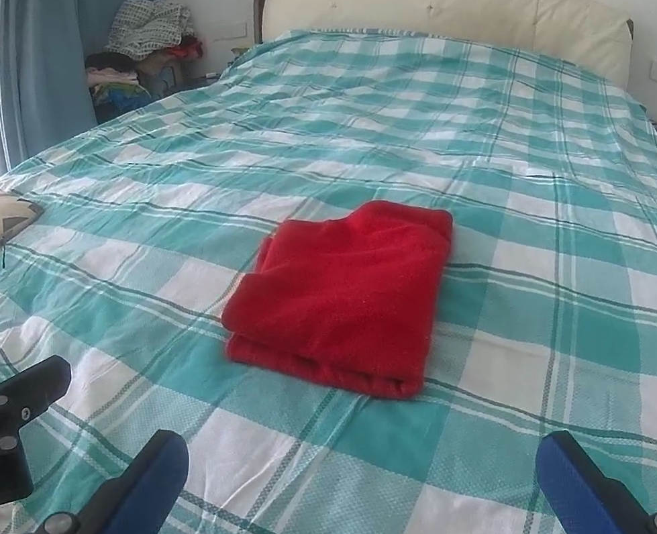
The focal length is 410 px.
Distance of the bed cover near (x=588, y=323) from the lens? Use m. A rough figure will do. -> 0.36 meters
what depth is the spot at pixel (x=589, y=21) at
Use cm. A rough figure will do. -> 118 centimeters
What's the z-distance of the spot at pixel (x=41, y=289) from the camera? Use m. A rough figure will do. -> 0.48 meters
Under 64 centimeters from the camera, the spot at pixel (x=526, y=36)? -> No
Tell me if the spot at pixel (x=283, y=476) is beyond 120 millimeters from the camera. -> Yes
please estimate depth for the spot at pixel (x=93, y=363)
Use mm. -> 363 millimeters
